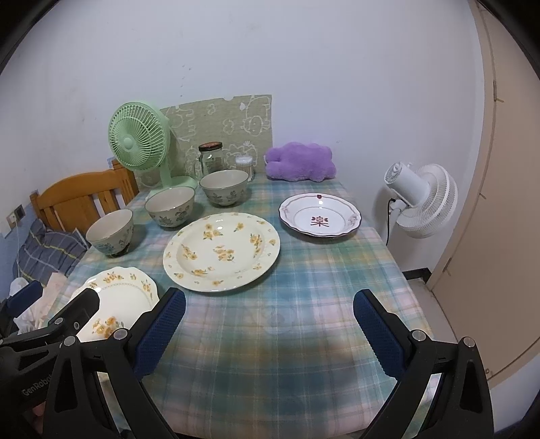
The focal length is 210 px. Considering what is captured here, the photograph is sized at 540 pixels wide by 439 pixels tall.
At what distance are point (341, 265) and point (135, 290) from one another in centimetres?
34.9

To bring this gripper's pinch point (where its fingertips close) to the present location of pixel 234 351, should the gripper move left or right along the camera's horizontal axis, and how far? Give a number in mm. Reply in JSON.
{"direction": "left", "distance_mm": 43}

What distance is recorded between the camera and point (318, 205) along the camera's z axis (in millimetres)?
484

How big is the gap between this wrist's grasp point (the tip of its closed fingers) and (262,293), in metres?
0.179

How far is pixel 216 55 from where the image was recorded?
1.537ft

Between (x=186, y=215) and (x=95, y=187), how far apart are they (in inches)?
25.46

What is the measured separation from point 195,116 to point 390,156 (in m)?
0.733

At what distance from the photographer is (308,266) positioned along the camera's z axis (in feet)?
1.120

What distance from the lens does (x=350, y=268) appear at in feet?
1.087

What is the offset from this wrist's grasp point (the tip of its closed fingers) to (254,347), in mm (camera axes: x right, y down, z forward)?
(-18, 107, 101)

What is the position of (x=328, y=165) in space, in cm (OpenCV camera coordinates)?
(18.9, -20.9, 61.6)

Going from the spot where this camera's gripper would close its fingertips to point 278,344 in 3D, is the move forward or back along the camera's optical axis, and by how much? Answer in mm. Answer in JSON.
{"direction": "forward", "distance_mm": 103}

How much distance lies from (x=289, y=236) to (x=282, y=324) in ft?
0.634

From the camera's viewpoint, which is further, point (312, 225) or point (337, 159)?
point (337, 159)

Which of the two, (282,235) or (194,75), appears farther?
(194,75)

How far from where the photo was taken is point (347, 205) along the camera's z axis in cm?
44.9

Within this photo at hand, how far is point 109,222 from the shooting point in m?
0.385

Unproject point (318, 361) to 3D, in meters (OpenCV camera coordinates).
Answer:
(0.060, 0.155, 0.209)

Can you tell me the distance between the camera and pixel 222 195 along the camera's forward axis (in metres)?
0.467

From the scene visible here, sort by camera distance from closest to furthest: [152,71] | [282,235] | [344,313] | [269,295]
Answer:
[344,313] < [269,295] < [282,235] < [152,71]

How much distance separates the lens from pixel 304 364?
20.7 cm

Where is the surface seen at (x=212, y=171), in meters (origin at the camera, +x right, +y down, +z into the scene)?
(-0.159, -0.173, 0.566)

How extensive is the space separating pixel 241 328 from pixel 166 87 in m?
0.732

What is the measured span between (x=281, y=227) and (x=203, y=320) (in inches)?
9.81

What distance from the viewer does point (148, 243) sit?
1.331 ft

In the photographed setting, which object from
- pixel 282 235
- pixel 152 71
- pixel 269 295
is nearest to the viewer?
pixel 269 295

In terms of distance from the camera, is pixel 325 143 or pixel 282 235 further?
pixel 325 143
